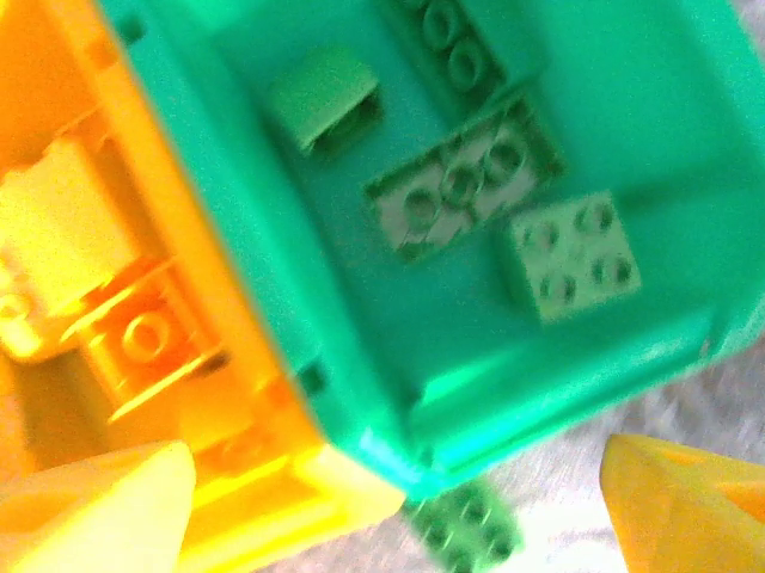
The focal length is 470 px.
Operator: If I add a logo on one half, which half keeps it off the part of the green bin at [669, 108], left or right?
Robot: Left
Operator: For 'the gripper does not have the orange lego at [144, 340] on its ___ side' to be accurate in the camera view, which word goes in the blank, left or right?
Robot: Right
